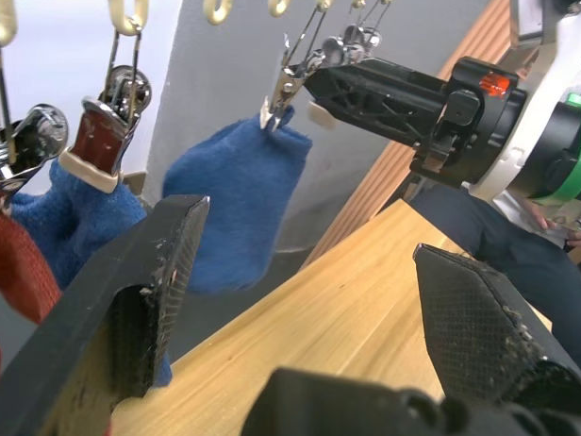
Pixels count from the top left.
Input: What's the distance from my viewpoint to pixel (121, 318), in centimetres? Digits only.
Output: 6.3
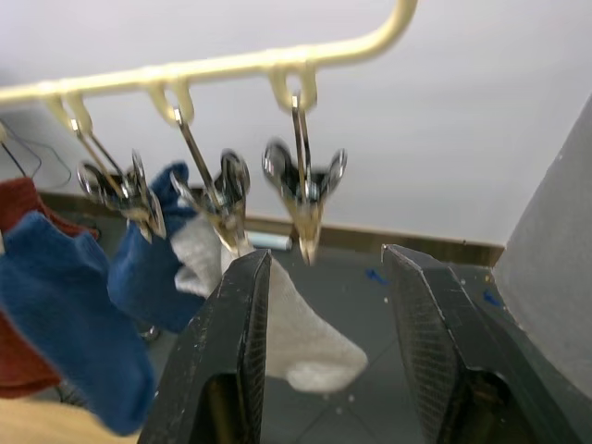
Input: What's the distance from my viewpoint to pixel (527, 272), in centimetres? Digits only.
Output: 94.9
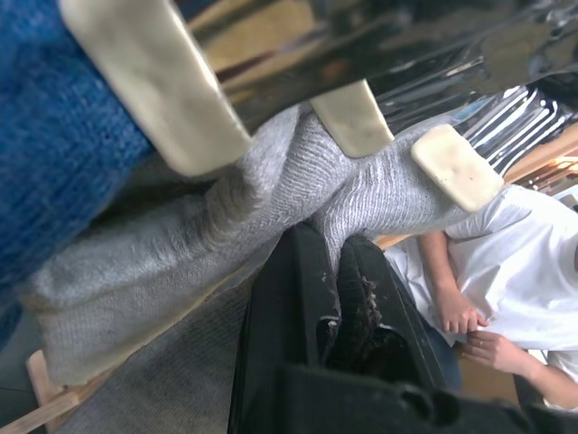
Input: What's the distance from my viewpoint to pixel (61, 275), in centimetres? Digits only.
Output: 6.8
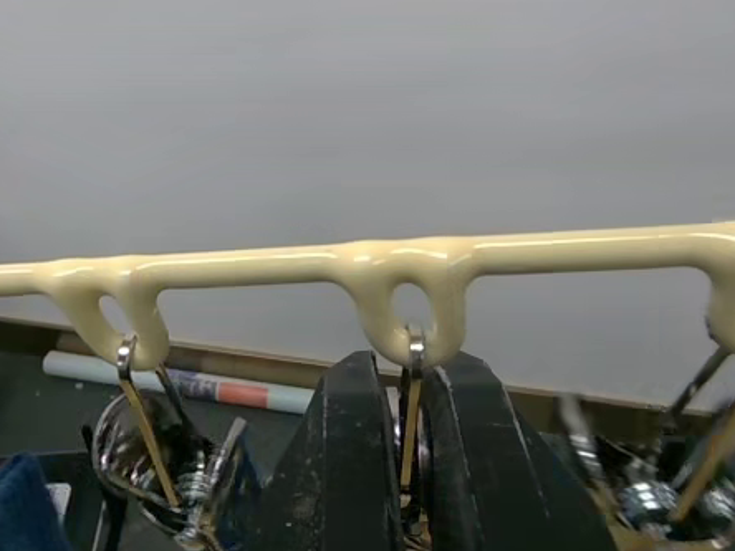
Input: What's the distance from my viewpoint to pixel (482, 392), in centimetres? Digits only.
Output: 8.2
